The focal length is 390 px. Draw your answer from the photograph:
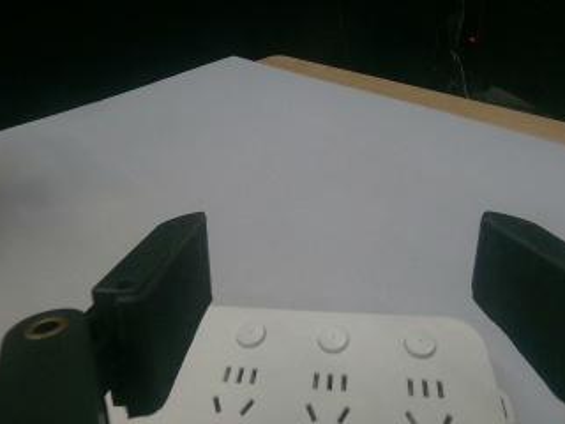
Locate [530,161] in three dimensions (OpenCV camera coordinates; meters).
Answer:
(0.238, -0.048, 0.355)

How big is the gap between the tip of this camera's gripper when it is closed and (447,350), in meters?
0.107

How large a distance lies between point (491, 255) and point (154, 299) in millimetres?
76

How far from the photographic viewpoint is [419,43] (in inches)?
78.05

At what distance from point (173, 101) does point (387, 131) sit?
0.315 m

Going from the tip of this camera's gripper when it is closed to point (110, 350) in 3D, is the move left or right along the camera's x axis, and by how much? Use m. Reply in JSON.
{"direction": "left", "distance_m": 0.043}

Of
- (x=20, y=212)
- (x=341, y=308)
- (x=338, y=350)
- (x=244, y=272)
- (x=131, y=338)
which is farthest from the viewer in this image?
(x=20, y=212)

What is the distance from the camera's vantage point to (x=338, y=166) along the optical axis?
377 millimetres

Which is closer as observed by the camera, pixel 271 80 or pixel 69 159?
pixel 69 159

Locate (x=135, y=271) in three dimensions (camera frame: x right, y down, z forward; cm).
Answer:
(-2.7, 1.1, 7.1)

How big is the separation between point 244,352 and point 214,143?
0.298m

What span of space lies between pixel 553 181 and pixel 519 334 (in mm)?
314

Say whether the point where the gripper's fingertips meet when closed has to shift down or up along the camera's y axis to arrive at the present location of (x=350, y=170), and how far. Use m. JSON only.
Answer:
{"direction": "up", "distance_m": 0.047}

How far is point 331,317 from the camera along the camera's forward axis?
0.199m

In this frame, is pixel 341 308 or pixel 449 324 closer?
pixel 449 324

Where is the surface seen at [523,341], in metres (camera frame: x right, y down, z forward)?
(0.052, 0.028, 0.080)

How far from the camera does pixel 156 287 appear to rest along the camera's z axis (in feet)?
0.221

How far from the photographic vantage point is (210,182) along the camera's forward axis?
0.374 metres

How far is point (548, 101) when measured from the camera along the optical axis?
1727mm

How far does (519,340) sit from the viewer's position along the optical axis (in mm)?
81

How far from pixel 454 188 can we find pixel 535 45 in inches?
75.68

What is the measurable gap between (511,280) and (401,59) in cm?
202.5

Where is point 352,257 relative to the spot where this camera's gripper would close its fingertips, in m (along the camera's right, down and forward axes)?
(0.036, 0.026, 0.164)

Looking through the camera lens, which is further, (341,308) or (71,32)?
(71,32)

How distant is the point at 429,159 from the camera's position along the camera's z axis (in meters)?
0.373

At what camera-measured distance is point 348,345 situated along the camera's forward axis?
0.605 ft

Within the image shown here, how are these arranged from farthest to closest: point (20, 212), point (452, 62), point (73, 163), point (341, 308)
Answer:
point (452, 62), point (73, 163), point (20, 212), point (341, 308)
